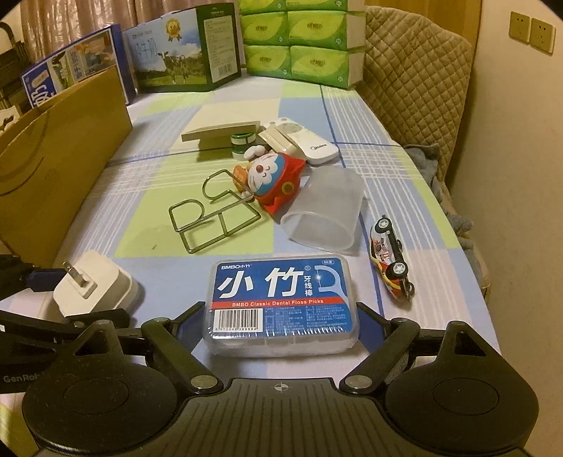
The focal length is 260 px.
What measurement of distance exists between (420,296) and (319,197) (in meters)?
0.107

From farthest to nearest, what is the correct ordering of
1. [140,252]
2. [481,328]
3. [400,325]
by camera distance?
[140,252], [481,328], [400,325]

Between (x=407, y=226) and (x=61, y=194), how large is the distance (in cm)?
36.2

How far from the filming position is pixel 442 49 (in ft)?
1.500

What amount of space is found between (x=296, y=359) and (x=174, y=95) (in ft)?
1.916

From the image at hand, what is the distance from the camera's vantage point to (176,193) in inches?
10.16

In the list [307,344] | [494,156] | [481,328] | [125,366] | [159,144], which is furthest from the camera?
[494,156]

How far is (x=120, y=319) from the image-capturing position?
14.8 centimetres

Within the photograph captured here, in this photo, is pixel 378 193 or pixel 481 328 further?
pixel 378 193

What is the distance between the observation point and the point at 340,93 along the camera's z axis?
1.410 ft

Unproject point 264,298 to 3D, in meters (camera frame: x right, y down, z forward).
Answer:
(-0.008, 0.027, 0.126)

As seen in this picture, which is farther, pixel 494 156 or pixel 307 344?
pixel 494 156

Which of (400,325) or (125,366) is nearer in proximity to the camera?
(125,366)

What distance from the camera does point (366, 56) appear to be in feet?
1.666

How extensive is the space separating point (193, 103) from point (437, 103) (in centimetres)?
64.2

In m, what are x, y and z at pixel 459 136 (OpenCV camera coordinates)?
(0.616, -0.368, 0.703)

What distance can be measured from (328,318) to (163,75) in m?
0.633

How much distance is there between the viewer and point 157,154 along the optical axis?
31.8 cm

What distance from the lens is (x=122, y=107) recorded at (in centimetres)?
34.6

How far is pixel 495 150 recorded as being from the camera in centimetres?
54.0

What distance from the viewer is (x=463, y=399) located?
0.042 m

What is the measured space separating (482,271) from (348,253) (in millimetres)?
571

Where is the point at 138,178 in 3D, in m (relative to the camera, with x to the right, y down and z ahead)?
(-0.177, -0.080, 0.286)
